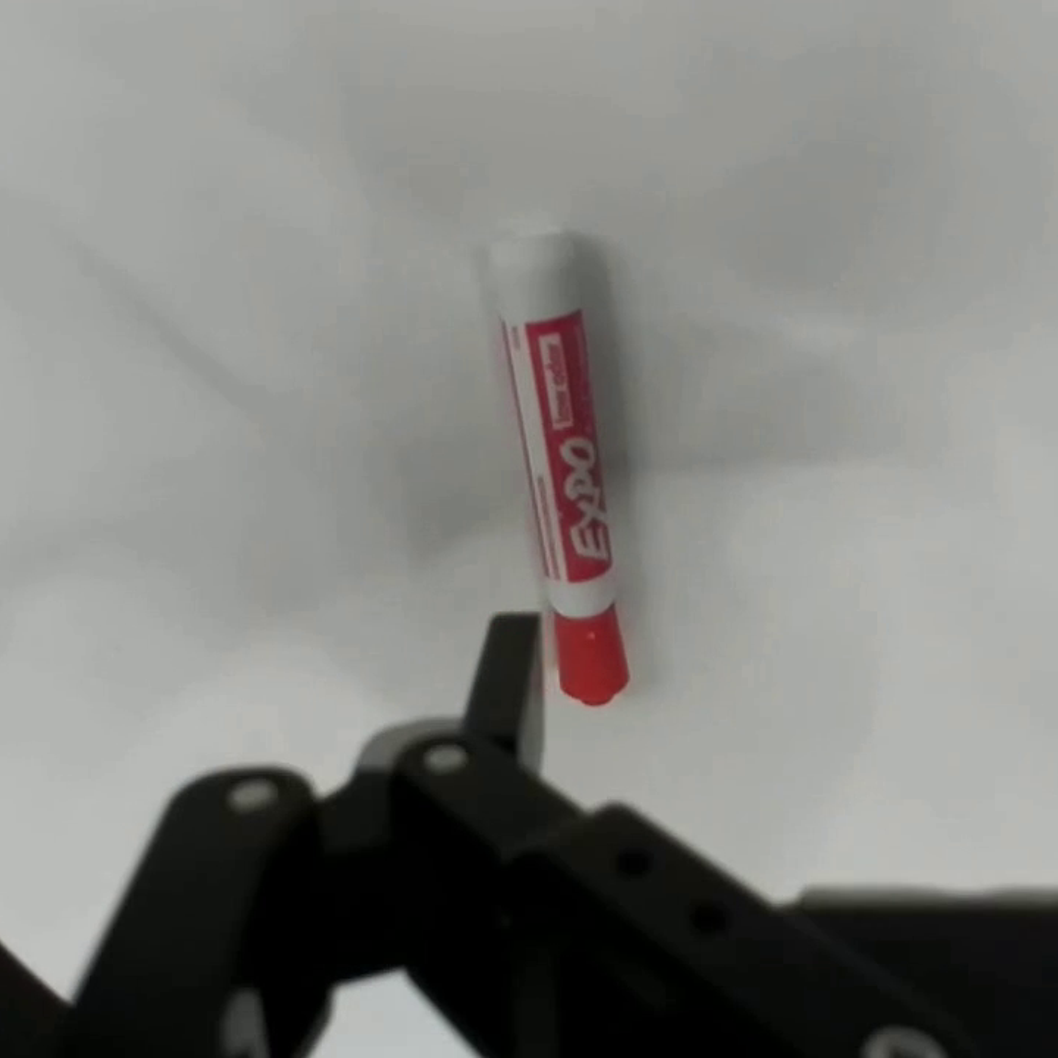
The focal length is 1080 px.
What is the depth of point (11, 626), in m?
0.287
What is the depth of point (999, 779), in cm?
33.0
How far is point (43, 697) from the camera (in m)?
0.297
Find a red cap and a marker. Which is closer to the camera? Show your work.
Red cap: at (589, 644), depth ≈ 27.8 cm
Marker: at (531, 259), depth ≈ 24.6 cm
Compare the depths: 24.6 < 27.8
Answer: marker
